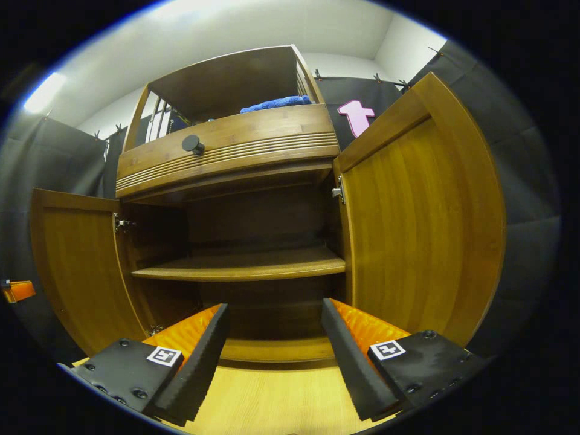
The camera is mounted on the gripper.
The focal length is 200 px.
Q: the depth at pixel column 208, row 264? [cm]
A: 46.9 centimeters.
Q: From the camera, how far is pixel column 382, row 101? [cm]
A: 79.0 centimeters.
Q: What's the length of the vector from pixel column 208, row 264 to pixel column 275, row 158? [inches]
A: 13.9 inches.
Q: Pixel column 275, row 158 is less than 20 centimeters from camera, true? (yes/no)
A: No.
